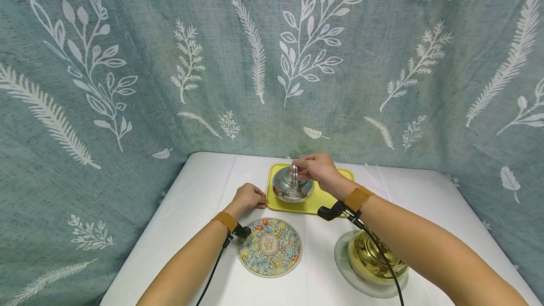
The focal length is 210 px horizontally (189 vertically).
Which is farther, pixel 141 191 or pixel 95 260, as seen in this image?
pixel 141 191

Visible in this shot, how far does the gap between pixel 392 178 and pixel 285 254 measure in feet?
1.684

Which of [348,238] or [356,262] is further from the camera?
[348,238]

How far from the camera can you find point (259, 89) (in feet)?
2.114

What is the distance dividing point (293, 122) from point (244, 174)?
0.276m

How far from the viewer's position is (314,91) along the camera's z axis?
2.042ft

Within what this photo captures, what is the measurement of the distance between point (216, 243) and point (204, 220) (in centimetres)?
20.6

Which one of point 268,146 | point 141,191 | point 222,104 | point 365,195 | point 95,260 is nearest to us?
point 365,195

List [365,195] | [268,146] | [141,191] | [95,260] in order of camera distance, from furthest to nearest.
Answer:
[268,146]
[141,191]
[95,260]
[365,195]

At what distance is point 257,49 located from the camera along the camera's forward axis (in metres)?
0.545

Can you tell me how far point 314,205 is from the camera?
0.676 metres

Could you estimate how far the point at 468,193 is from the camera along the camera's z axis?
2.409 ft

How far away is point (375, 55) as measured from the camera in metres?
0.520

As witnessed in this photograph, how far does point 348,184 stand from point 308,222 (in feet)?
0.881

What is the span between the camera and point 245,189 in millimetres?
623

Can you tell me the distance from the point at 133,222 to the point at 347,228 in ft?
2.009

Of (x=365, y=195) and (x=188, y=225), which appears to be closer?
(x=365, y=195)

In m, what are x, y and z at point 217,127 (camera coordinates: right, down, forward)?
(-0.180, -0.102, 0.784)

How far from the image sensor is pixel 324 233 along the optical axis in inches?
24.12

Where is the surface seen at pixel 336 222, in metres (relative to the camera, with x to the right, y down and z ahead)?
(0.213, 0.237, 0.636)

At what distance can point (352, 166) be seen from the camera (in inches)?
32.82

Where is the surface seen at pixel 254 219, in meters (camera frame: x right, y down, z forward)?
(-0.034, 0.228, 0.646)

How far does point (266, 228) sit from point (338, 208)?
26.2cm
